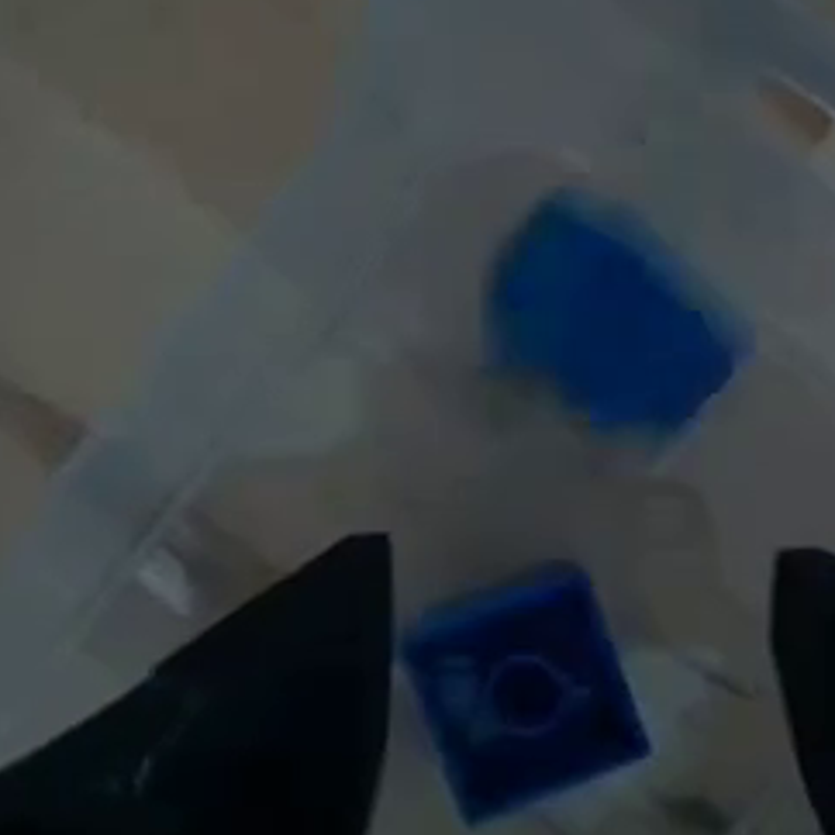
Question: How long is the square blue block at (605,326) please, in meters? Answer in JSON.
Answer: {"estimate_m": 0.041}

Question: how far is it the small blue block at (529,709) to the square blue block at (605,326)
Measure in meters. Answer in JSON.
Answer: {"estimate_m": 0.062}

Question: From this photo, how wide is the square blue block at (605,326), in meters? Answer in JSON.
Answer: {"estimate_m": 0.028}

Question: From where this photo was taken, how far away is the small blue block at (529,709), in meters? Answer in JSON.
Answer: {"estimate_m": 0.178}

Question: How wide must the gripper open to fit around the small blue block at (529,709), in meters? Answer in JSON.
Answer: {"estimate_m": 0.032}

